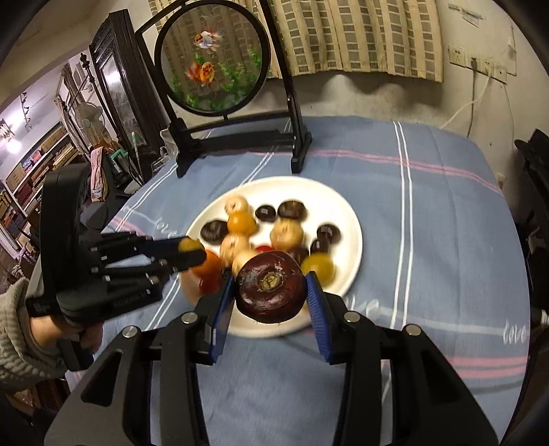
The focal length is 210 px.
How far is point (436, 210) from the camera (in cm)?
24.7
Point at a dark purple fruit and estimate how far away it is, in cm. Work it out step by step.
Position in the image: (328, 231)
Endpoints: (317, 228), (340, 236)
Size in pixels = sqrt((340 - 317)^2 + (236 - 228)^2) = 24 px
Actual size: about 3.2 cm
Depth = focal length * actual size / size in pixels = 210 * 3.2 / 24 = 28.0 cm
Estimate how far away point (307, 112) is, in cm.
100.6
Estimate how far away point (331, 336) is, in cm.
6.8
